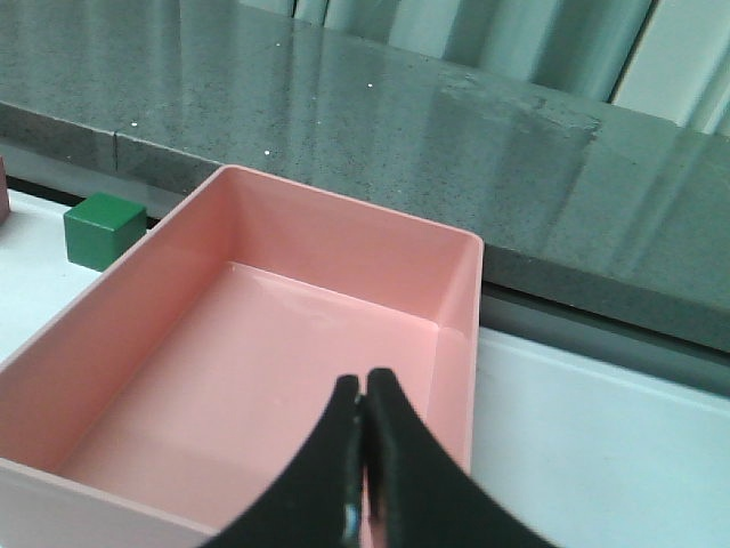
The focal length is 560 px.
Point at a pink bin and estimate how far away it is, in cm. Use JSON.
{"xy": [176, 387], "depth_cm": 41.1}
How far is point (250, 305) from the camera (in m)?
0.502
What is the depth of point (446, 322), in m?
0.497
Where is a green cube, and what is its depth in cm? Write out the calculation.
Location: (103, 227)
Endpoints: (68, 257), (130, 201)
Size in pixels = √((130 - 68)² + (257 - 201)²) = 84 px
Actual size ≈ 7.2 cm
Depth = focal length · actual size / size in pixels = 560 · 7.2 / 84 = 48.0 cm
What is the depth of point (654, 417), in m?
0.497
